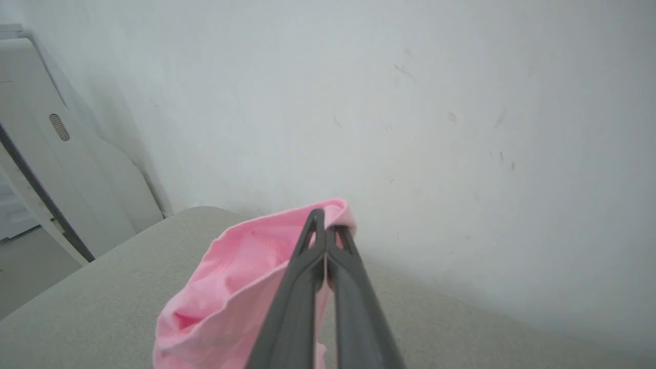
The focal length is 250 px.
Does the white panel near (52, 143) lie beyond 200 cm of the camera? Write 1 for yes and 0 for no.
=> 0
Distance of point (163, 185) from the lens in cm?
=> About 94.7 cm.
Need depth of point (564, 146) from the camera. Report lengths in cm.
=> About 32.5 cm.
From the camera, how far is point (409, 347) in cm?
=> About 30.8 cm.
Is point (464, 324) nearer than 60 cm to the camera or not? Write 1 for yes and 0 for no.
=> 1
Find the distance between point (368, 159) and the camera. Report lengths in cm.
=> About 47.7 cm.
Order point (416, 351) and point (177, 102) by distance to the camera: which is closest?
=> Point (416, 351).
